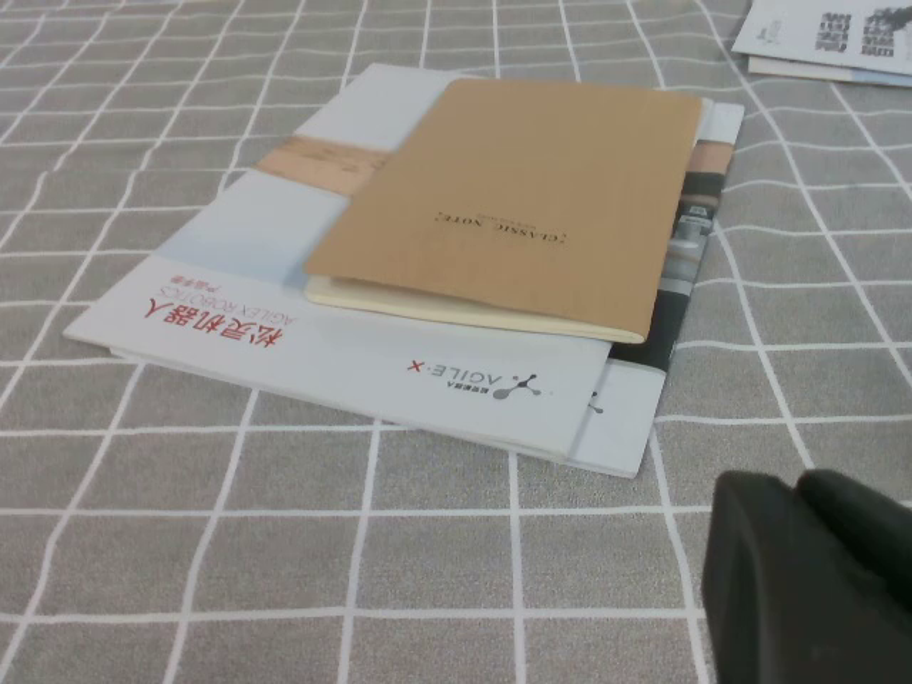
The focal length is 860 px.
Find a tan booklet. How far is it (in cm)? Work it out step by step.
Position in the image: (520, 213)
Opposite edges: (364, 185), (673, 220)
Size in the image = √((673 − 364)² + (220 − 185)²) = 311 px
True size ≈ 14.3 cm
Depth = focal length × true size ÷ size in the image = 860 × 14.3 ÷ 311 = 39.5 cm
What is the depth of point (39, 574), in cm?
27.1
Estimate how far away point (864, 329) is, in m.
0.34
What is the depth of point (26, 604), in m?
0.26
